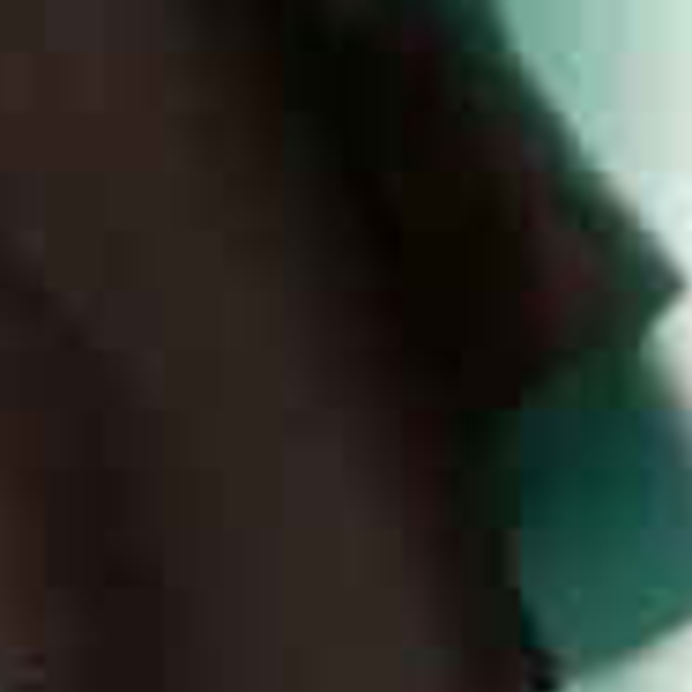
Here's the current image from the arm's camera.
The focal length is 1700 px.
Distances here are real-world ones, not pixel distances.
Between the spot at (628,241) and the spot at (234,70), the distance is 71 millimetres.
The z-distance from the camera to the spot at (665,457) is 285 millimetres.
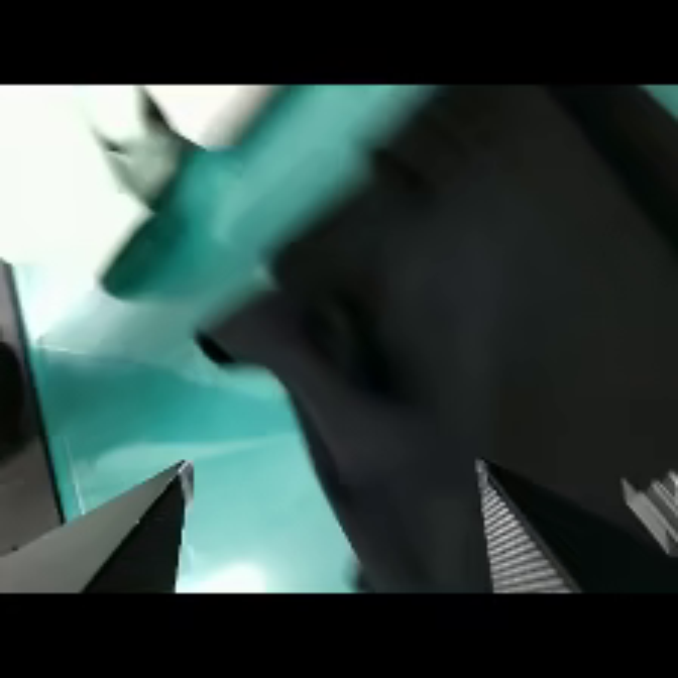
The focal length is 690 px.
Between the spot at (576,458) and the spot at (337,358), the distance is 130 millimetres.
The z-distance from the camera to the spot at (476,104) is 325 millimetres.
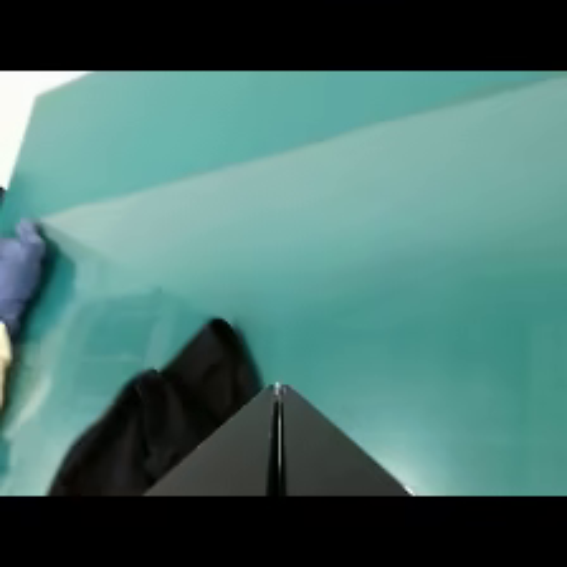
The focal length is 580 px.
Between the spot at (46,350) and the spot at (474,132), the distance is 629 millimetres.
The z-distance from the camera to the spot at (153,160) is 865 millimetres.
